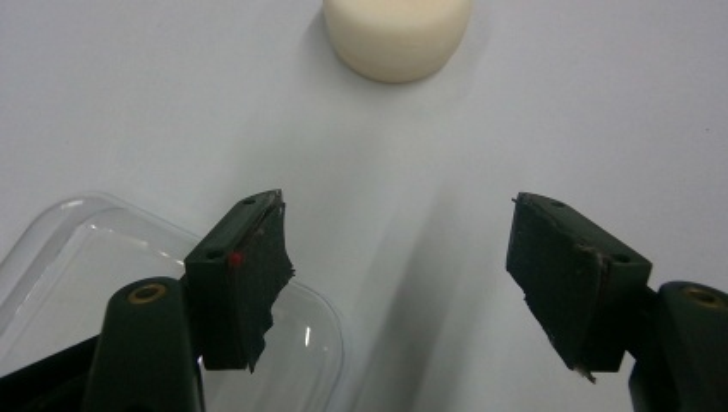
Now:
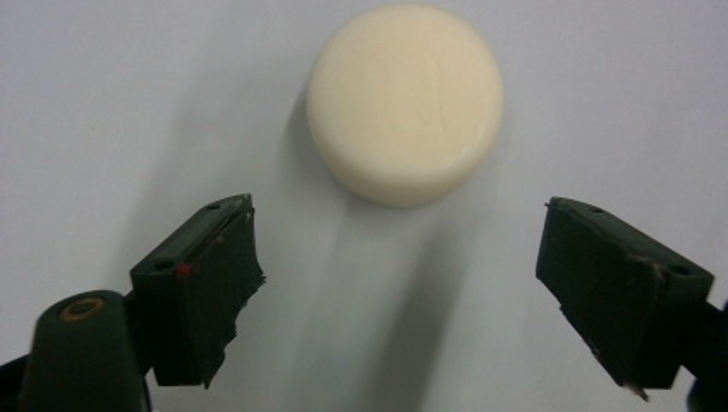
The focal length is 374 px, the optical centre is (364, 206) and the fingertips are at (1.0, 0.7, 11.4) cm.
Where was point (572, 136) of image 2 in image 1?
[539, 43]
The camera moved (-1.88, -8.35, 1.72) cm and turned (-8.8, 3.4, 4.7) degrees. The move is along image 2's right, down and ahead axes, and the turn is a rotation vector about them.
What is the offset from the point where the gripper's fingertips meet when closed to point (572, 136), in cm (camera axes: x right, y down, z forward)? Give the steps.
In image 1: (539, 43)
Lens distortion: small
Without the rotation = (539, 43) rotated by (8.8, -3.4, -4.7) degrees = (509, -40)
Disparity in y = -40 − 136 = -176 px
Pixels from centre = -40 − 206 = -246 px
Depth = (focal length × move down − pixels from centre × move ahead) / disparity = (374 × (-8.35) − (-246) × 1.72) / (-176) = (-3122.9 − (-423.12)) / (-176) = -2699.78 / (-176) = 15.3 cm
Right of the camera = (x − centre x) × depth / focal length = (572 − 364) × 15.3 / 374 = 8.5 cm
Down from the camera = (y − centre y) × depth / focal length = (136 − 206) × 15.3 / 374 = -2.9 cm
Offset = (right, down, depth) − fingertips = (8.5, -2.9, 15.3) − (1.0, 0.7, 11.4) = (7.5, -3.6, 3.9) cm
Would closing now pinch that exact spot? no
